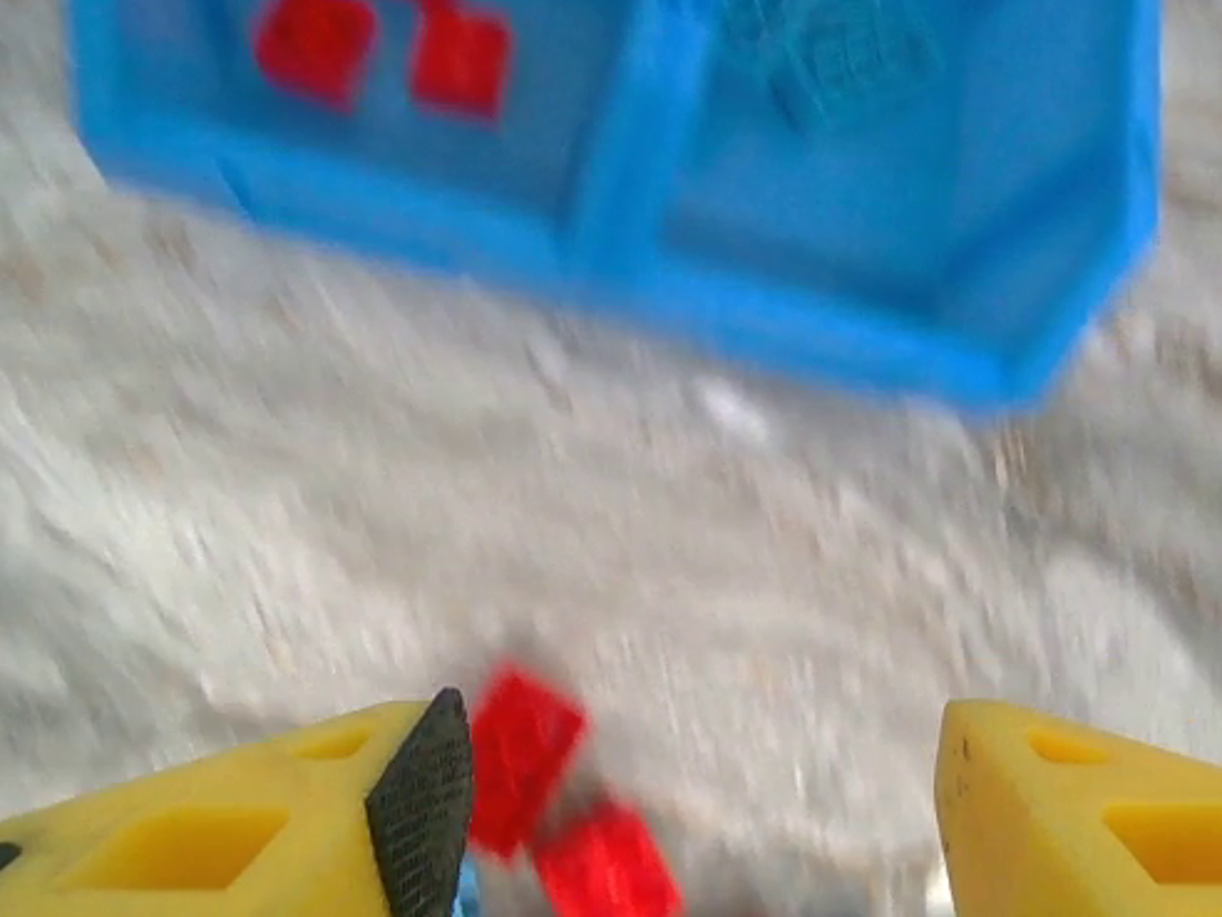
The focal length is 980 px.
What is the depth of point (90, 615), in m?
0.286
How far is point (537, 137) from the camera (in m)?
0.364
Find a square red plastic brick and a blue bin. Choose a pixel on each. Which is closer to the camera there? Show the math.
Square red plastic brick: pixel (607, 880), depth ≈ 27.3 cm
Blue bin: pixel (927, 247), depth ≈ 39.4 cm
Depths: 27.3 < 39.4
Closer to the camera: square red plastic brick
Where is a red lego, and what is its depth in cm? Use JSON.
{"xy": [314, 31], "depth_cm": 33.0}
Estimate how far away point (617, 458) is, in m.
0.341
